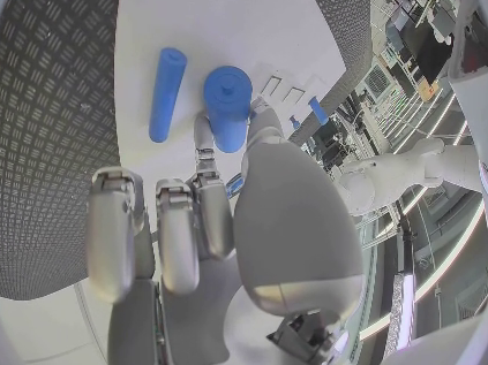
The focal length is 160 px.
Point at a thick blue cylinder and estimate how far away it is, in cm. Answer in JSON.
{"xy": [171, 65], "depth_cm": 6.5}
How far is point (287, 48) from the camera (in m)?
0.127
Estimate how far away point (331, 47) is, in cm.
17.1
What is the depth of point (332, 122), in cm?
158.9
